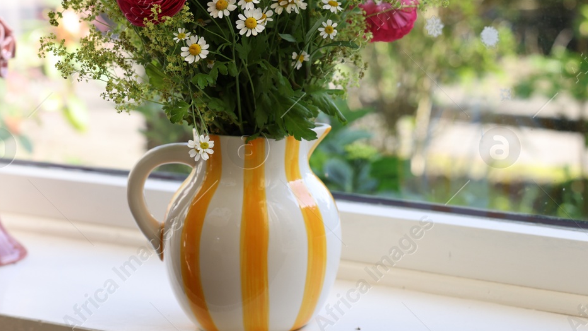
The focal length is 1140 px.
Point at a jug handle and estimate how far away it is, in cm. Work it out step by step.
Location: (140, 182)
Endpoints: (142, 232), (165, 144)
Size in the image = √((165 − 142)² + (232 − 144)²) = 91 px
Physical size ≈ 7.5 cm
Depth = focal length × physical size / size in the image = 1140 × 7.5 / 91 = 94.0 cm
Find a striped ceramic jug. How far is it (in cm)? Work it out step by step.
Location: (244, 234)
Endpoints: (186, 145), (303, 325)
Size in the image = √((303 − 186)² + (325 − 145)²) = 215 px
Physical size ≈ 16.9 cm
Depth = focal length × physical size / size in the image = 1140 × 16.9 / 215 = 89.6 cm
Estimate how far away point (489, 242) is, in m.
1.05
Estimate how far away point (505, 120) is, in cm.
118.6
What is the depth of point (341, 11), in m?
0.87
